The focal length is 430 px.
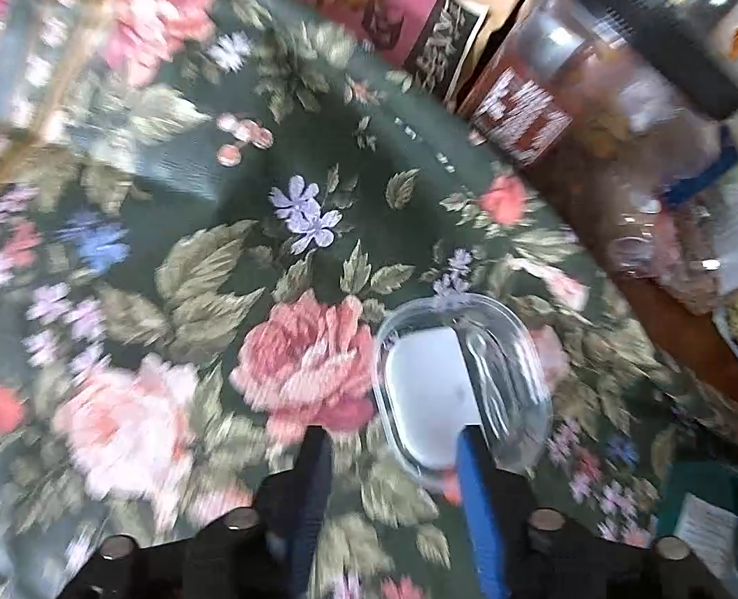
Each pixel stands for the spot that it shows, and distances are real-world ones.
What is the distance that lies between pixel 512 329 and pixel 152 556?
16.0cm

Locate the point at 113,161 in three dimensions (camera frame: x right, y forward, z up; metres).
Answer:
(-0.080, 0.113, 0.045)

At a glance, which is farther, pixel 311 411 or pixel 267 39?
pixel 311 411

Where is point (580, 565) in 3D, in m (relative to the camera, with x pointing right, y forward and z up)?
(0.035, 0.055, -0.044)

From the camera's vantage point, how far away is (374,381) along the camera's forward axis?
15.2 cm

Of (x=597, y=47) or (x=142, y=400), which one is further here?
(x=142, y=400)

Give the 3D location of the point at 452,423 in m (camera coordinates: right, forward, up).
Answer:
(0.032, 0.156, -0.047)

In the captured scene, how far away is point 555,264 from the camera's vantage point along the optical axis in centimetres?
14.2

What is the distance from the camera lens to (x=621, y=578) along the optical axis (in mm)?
54

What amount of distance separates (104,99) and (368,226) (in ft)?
0.343

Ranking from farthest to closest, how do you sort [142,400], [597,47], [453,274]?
[453,274] → [142,400] → [597,47]

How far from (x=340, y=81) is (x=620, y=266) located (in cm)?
17.3

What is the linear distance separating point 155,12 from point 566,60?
0.437ft

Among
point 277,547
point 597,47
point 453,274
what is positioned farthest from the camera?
point 453,274

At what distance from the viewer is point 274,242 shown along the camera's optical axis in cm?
13.6

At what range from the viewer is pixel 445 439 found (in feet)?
0.503

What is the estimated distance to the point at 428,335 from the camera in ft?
0.549

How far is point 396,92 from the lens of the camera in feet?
0.404

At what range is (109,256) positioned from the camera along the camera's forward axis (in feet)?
0.373

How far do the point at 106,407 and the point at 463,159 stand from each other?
0.142 m

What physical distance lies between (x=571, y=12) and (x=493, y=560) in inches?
5.89

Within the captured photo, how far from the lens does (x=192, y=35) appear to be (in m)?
0.110

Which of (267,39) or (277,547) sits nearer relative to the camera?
(277,547)
